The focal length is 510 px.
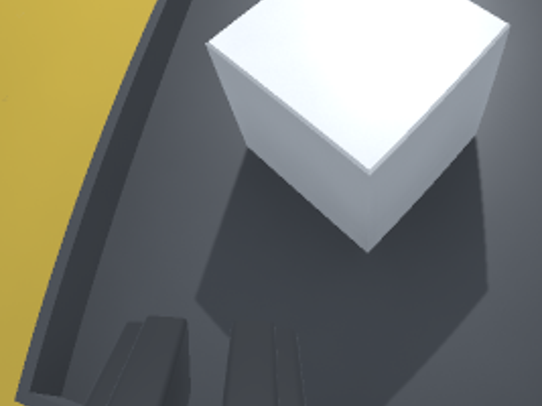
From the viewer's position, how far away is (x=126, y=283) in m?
0.17

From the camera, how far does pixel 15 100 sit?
21.6cm

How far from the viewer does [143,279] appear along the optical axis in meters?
0.17

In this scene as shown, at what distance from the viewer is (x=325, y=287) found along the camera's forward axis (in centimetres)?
15.9

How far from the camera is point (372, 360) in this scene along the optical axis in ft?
0.48

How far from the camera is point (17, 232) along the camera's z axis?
0.616 feet

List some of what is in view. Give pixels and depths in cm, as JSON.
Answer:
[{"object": "tray", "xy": [463, 277], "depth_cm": 15.2}, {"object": "block", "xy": [360, 84], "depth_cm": 11.7}]

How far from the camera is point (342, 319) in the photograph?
154 millimetres

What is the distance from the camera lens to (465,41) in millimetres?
117
